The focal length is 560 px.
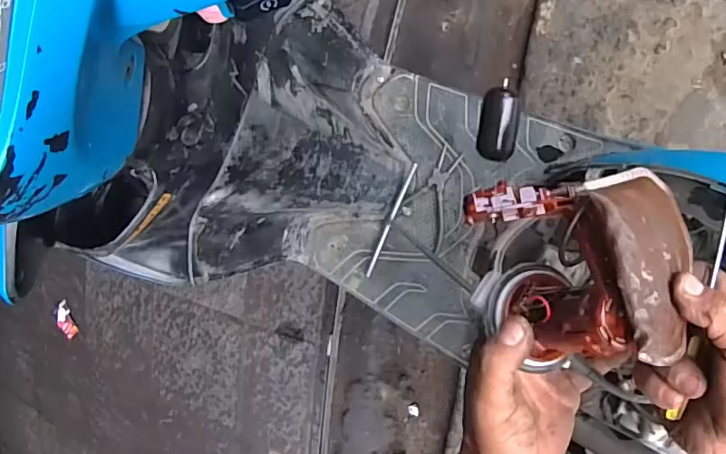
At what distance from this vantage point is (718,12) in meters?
0.884

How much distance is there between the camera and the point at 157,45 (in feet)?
1.325

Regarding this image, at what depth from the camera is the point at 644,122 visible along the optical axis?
97.2 cm

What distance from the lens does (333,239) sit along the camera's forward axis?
92.8 cm

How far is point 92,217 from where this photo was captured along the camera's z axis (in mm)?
617

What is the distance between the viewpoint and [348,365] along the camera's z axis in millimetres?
1200
